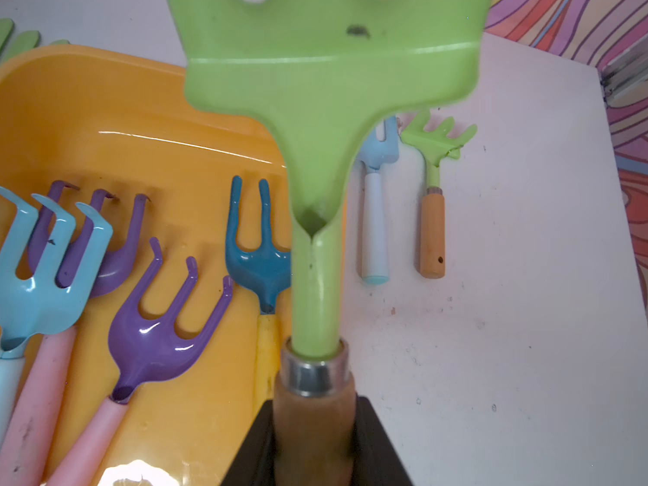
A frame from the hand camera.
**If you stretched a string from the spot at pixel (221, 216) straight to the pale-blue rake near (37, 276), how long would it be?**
13.2 centimetres

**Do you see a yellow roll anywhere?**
no

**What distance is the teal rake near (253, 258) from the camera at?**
25.3 centimetres

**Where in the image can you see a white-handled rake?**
(376, 213)

